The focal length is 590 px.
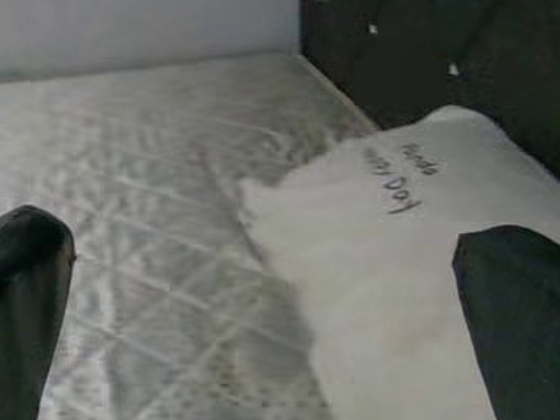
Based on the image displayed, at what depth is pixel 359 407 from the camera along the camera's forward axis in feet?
1.64

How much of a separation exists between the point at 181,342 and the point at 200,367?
4.4 cm

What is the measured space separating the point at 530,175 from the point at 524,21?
0.20 meters

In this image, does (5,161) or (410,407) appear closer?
(410,407)

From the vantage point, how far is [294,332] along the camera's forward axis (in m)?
0.68

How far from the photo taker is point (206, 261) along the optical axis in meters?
0.79

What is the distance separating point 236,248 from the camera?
81.1 centimetres

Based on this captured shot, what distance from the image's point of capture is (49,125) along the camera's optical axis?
3.772 feet

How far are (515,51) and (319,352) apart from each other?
43.4cm

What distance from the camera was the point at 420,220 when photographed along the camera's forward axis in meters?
0.58

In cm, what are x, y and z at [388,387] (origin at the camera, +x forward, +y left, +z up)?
(48.5, -8.6, -14.3)

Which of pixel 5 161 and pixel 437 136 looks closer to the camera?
pixel 437 136

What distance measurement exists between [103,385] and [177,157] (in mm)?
513

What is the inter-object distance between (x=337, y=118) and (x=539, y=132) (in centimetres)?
49.0

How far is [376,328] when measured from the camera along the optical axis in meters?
0.52

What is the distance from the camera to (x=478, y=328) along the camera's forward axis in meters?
0.10

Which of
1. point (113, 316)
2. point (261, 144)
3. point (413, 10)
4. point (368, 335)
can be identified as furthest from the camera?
point (261, 144)

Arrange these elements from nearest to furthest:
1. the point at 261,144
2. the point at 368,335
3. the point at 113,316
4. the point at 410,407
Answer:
the point at 410,407, the point at 368,335, the point at 113,316, the point at 261,144

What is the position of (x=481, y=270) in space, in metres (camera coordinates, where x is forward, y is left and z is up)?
(0.101, -0.033, -0.010)

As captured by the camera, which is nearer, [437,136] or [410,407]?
[410,407]

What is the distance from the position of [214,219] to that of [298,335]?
0.26 metres

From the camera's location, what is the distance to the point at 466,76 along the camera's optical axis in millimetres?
832

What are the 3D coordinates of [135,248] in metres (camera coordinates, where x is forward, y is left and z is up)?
(0.806, 0.201, -0.054)
